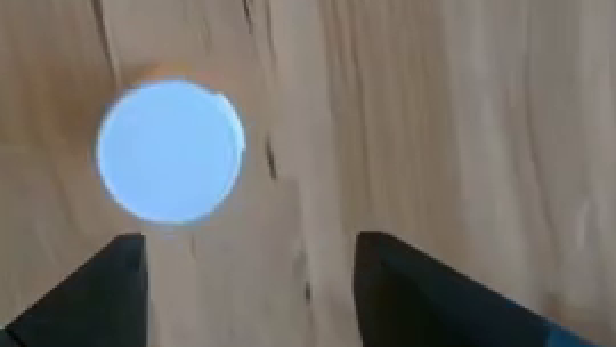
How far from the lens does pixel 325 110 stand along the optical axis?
20.1 cm

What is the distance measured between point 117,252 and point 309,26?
11.4 centimetres

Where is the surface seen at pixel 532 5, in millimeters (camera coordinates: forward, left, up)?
(206, -59, 45)

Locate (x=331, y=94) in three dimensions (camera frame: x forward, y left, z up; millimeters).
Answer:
(201, -6, 21)

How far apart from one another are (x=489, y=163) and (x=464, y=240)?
0.90 inches

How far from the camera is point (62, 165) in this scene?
190 mm

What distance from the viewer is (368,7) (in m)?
0.197

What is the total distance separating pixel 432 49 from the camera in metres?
0.203

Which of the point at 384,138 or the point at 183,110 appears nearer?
the point at 183,110

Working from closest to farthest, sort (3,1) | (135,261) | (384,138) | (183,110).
(135,261) < (183,110) < (3,1) < (384,138)

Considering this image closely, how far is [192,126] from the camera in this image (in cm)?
13.0

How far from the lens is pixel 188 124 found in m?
0.130

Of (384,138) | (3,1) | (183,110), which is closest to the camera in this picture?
(183,110)

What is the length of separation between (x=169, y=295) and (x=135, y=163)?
0.276 ft

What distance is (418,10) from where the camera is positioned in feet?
0.656

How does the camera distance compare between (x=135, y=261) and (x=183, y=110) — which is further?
(x=183, y=110)

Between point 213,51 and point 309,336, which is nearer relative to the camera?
point 213,51

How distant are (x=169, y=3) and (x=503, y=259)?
11.8 centimetres

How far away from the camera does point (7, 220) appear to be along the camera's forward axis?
191 millimetres

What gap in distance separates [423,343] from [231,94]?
0.396ft

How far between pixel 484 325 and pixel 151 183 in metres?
0.070

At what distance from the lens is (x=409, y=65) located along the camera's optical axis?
203 mm

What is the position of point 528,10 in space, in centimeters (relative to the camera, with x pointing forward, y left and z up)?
(20.6, -5.7, 4.4)
